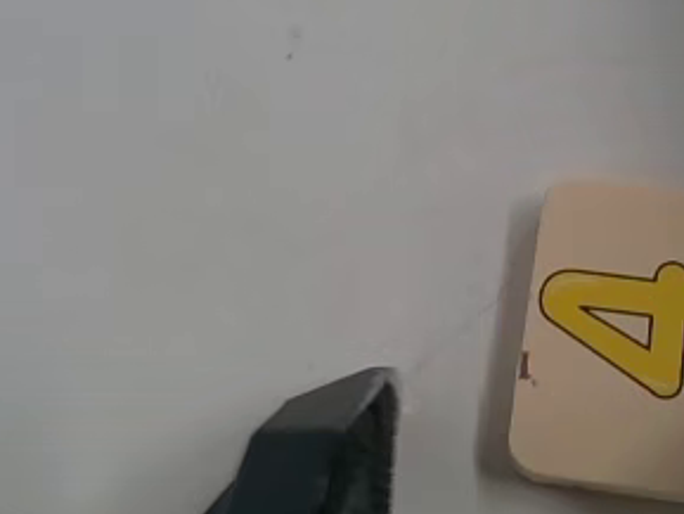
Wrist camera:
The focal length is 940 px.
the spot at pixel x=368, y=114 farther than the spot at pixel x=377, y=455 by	2.9 cm
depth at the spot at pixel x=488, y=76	11.7 cm
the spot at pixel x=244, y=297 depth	11.0 cm
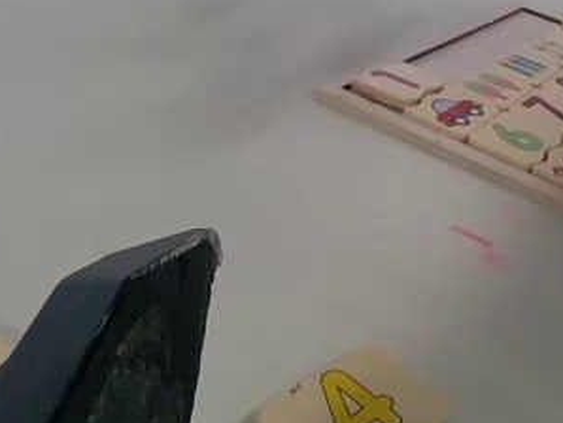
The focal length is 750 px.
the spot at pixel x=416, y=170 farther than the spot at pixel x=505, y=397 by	8.3 cm
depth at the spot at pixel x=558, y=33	38.5 cm
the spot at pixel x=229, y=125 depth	26.4 cm
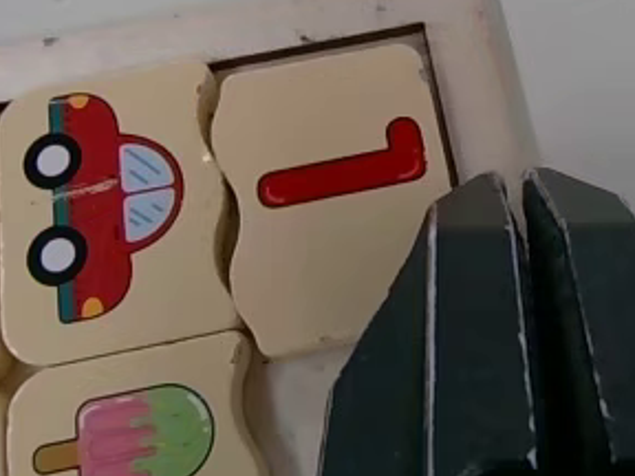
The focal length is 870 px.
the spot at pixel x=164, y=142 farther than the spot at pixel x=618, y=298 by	4.3 cm
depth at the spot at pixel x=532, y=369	6.5 cm
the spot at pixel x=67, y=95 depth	11.6 cm
